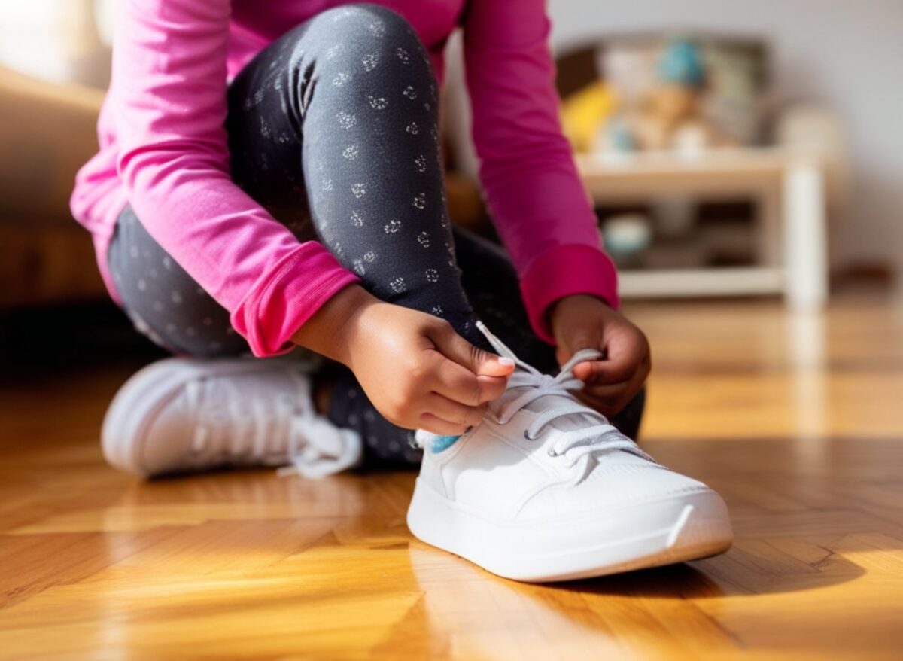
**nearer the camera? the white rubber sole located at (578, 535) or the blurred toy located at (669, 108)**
The white rubber sole, I think.

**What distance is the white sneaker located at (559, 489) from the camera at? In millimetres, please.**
That's 778 mm.

